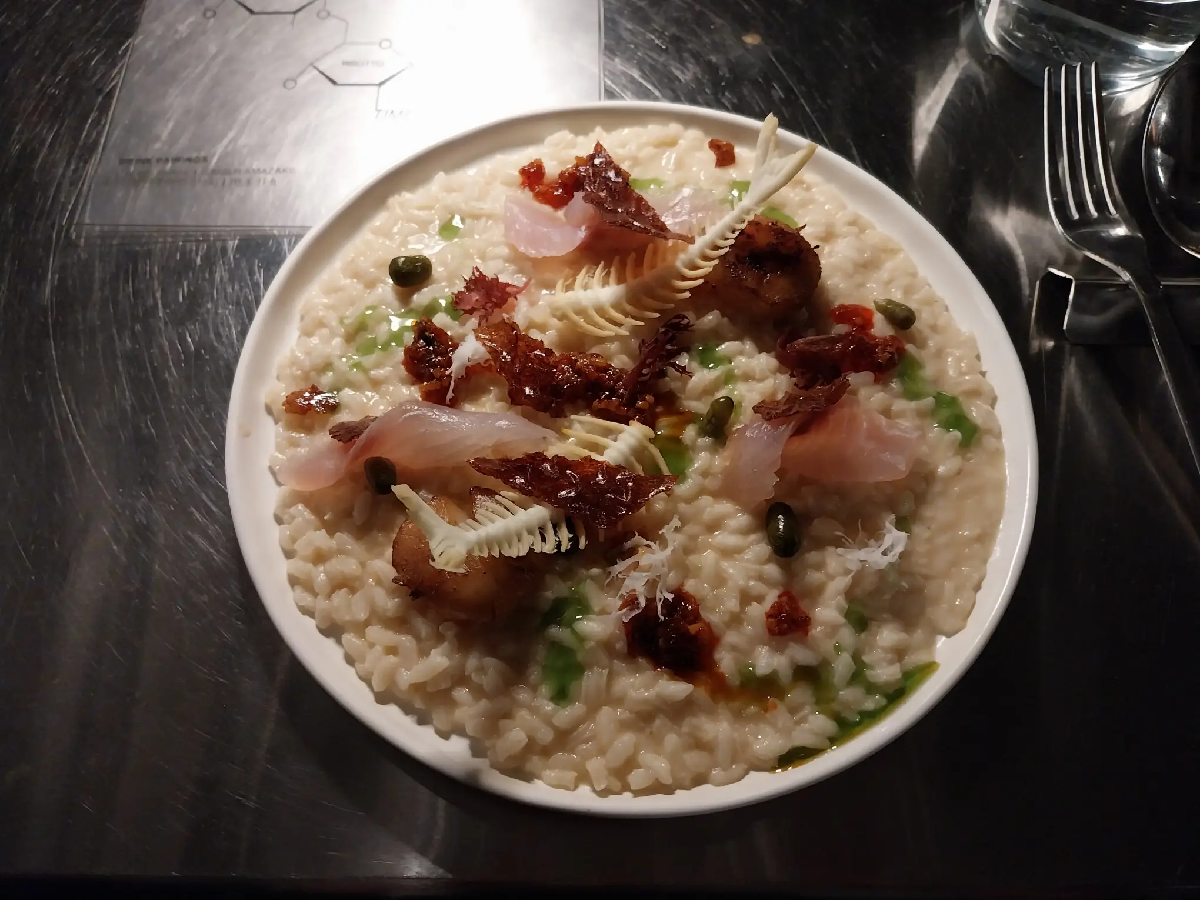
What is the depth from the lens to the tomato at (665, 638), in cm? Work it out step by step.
Opposite edges: (626, 638), (717, 638)
Physical span across the line of sight ≈ 2.1 cm
Span in the image = 717 - 626 = 91 px
Focal length ≈ 900 px
Depth = focal length × physical span / span in the image = 900 × 2.1 / 91 = 20.8 cm
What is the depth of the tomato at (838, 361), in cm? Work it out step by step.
Opposite edges: (784, 366), (903, 344)
Physical span across the line of sight ≈ 3.7 cm
Span in the image = √((903 - 784)² + (366 - 344)²) = 121 px
Depth = focal length × physical span / span in the image = 900 × 3.7 / 121 = 27.5 cm
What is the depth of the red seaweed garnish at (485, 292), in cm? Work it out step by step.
Opposite edges: (452, 304), (528, 282)
Physical span across the line of sight ≈ 2.5 cm
Span in the image = √((528 - 452)² + (304 - 282)²) = 79 px
Depth = focal length × physical span / span in the image = 900 × 2.5 / 79 = 28.5 cm
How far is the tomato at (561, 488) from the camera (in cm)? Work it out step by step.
Opposite edges: (469, 462), (643, 505)
Physical span across the line of sight ≈ 4.2 cm
Span in the image = √((643 - 469)² + (505 - 462)²) = 179 px
Depth = focal length × physical span / span in the image = 900 × 4.2 / 179 = 21.1 cm
